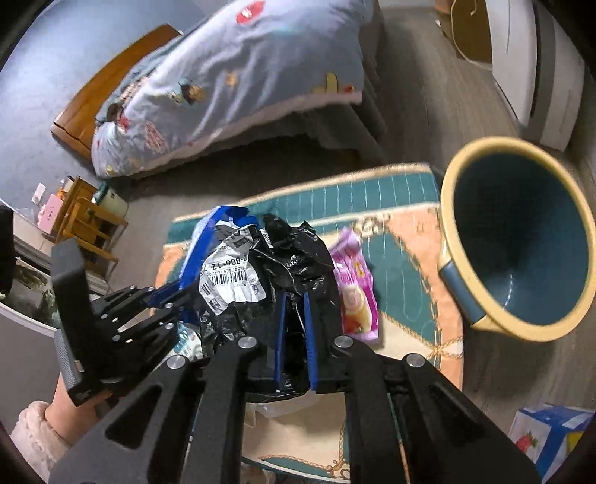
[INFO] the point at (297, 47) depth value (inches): 10.4
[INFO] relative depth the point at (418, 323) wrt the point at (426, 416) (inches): 6.1
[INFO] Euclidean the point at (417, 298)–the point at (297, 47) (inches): 15.5
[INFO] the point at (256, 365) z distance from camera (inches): 2.8
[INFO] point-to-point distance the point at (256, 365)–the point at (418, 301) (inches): 7.7
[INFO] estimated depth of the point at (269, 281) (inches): 5.4
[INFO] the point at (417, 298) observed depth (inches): 8.2
